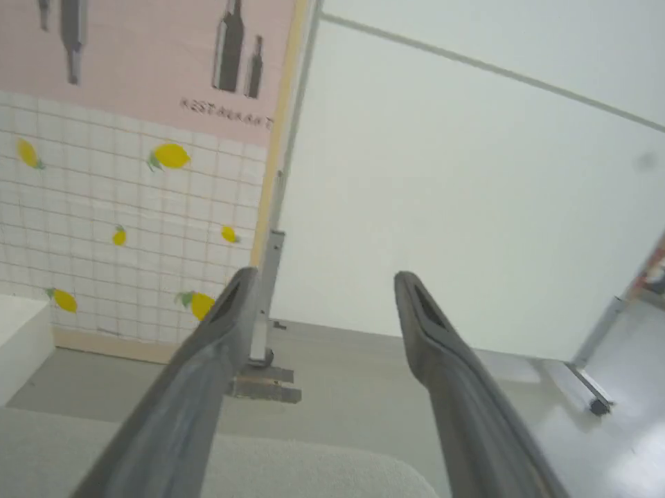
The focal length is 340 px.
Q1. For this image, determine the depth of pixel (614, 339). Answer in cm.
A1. 162.2

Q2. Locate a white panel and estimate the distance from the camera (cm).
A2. (460, 207), 96.0 cm

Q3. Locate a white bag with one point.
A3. Not visible.

